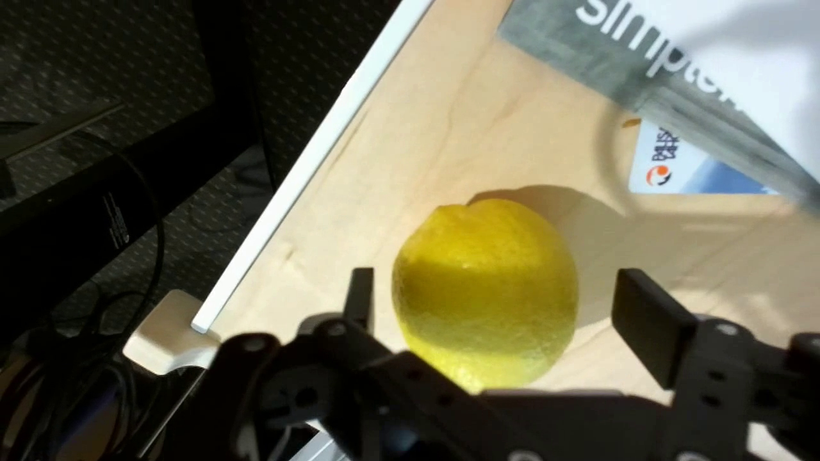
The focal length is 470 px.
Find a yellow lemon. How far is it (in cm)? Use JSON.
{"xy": [485, 277], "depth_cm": 15.4}
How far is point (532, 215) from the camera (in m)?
0.167
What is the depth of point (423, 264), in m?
0.162
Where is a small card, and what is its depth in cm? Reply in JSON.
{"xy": [676, 168], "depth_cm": 18.1}
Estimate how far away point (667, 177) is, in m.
0.183
